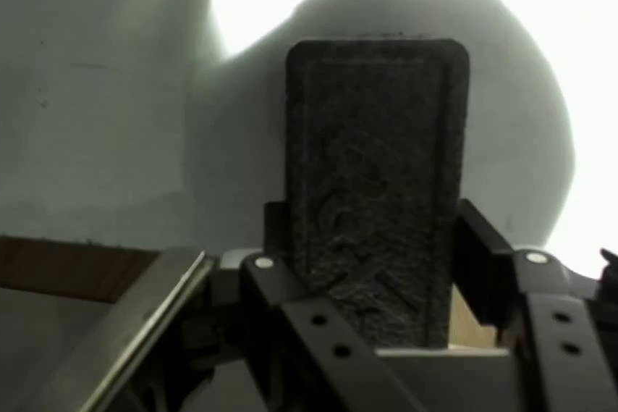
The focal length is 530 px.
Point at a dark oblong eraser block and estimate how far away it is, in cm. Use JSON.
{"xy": [376, 90], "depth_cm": 15.4}
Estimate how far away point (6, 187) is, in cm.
21.2
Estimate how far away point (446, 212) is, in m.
0.154
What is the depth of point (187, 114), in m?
0.195
